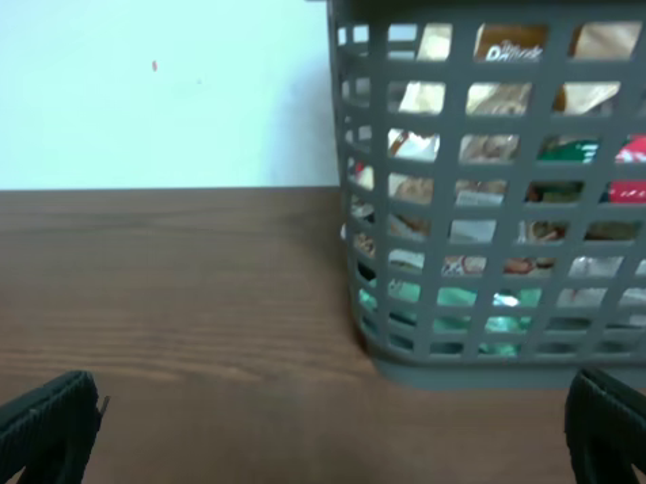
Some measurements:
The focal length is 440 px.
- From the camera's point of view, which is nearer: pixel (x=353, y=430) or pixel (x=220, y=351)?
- pixel (x=353, y=430)
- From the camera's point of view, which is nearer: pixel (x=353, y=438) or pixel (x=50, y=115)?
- pixel (x=353, y=438)
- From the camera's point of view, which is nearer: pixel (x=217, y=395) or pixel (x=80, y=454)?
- pixel (x=80, y=454)
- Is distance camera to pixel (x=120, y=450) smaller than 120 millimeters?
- no
